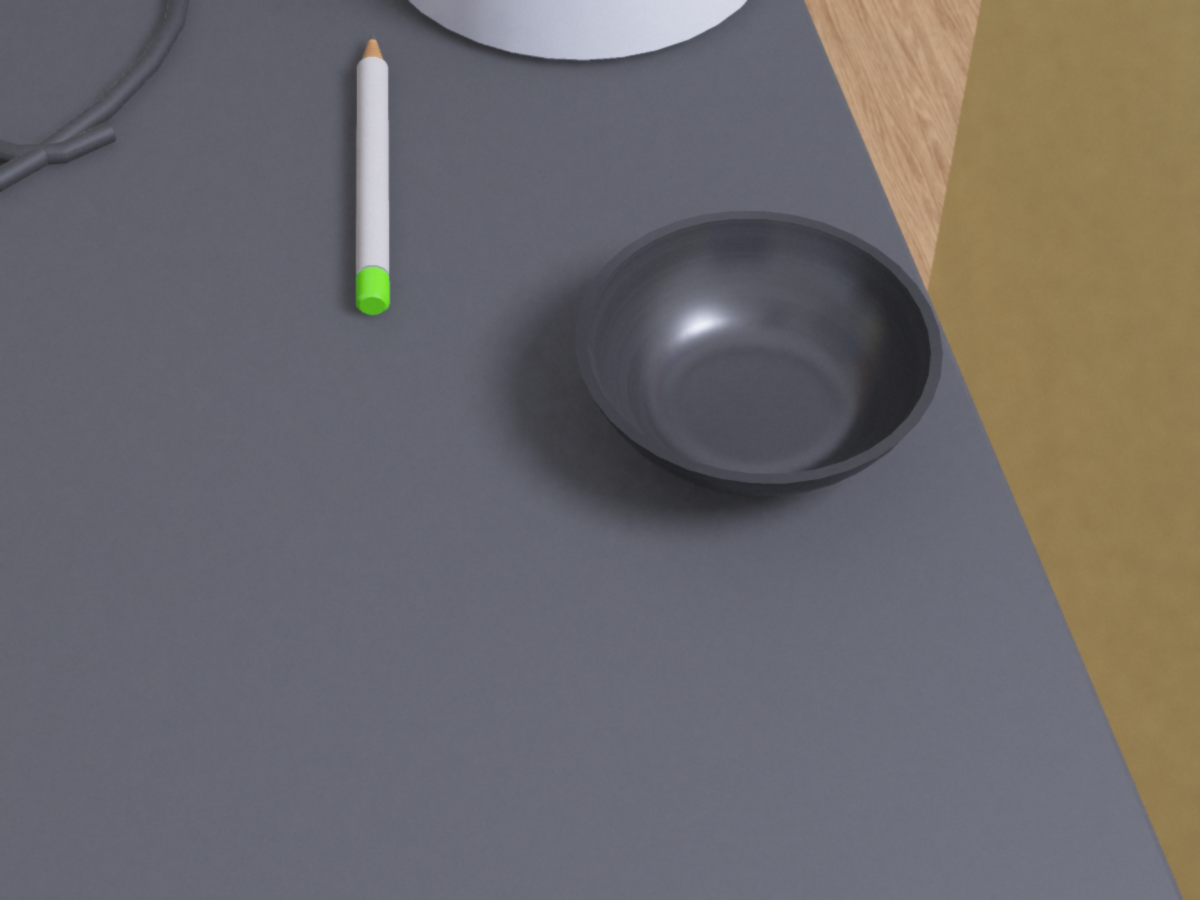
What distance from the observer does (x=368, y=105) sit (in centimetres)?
71.3

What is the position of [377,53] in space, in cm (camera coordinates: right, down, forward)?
(-6.5, -11.6, 73.0)

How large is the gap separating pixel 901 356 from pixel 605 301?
7.8cm

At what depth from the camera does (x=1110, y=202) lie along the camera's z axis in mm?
1151

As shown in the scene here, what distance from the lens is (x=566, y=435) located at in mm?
648

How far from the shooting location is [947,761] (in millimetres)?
587

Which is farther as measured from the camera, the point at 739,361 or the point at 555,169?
the point at 555,169

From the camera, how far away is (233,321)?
67.0 centimetres

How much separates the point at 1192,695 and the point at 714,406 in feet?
1.853

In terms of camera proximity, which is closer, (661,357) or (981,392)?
(661,357)

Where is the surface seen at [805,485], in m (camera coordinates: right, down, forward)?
(0.050, 0.009, 0.606)

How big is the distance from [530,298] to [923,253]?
1.306 m

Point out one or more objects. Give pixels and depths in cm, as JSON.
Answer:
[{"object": "pen", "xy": [372, 183], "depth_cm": 69.2}]

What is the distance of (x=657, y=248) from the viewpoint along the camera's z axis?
0.655m

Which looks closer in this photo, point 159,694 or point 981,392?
point 159,694

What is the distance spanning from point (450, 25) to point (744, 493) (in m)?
0.204

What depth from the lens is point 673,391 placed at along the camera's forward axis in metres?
0.653

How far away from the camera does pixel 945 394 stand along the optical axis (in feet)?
2.166
